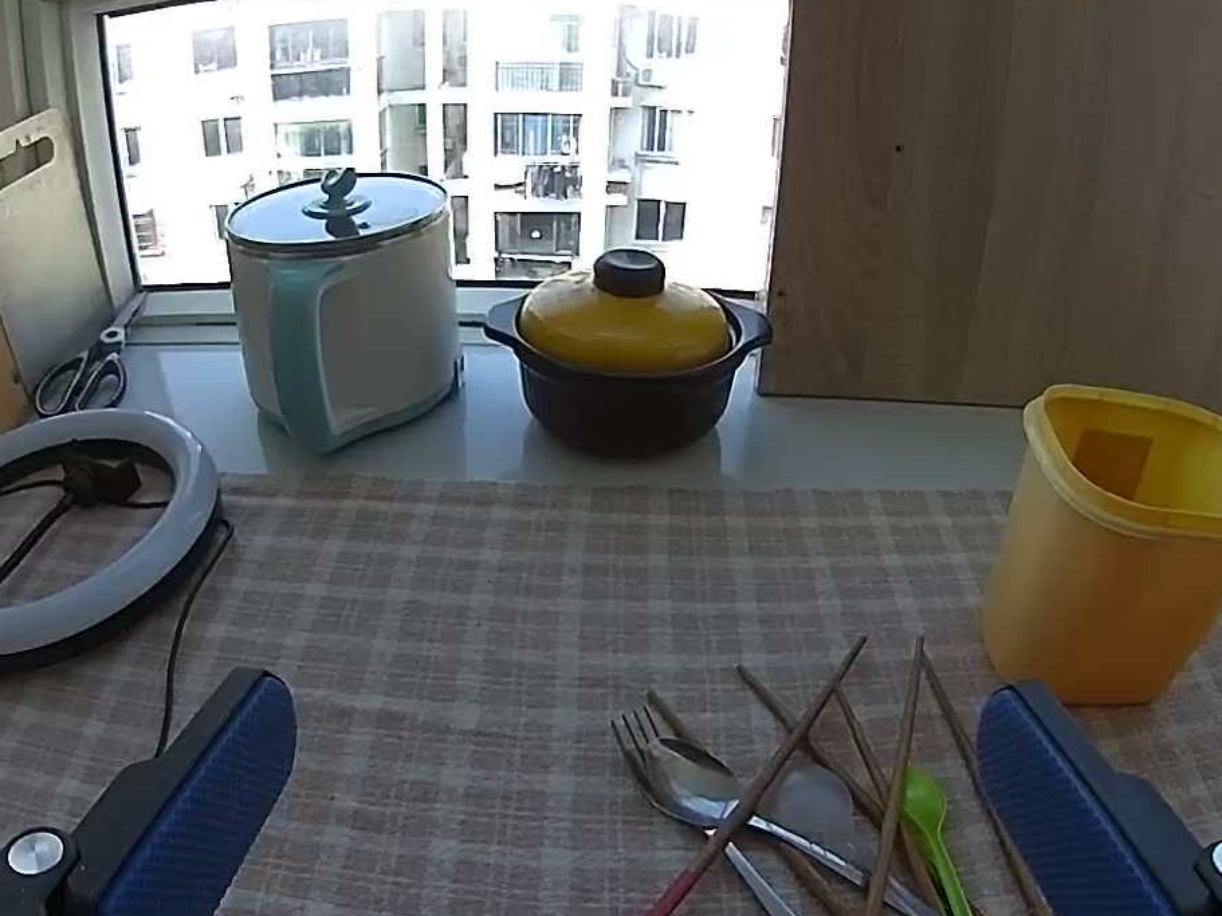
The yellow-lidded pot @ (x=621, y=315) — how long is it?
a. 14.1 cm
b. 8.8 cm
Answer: a
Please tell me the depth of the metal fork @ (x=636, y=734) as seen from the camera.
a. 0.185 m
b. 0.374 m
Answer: b
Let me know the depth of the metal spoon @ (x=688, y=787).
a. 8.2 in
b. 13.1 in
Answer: b
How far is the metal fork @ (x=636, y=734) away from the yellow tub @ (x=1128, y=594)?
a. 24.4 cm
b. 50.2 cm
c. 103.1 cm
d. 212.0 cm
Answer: a
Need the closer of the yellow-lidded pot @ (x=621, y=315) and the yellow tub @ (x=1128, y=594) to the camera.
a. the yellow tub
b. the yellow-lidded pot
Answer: a
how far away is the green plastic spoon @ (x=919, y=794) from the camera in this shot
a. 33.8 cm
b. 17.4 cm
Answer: a
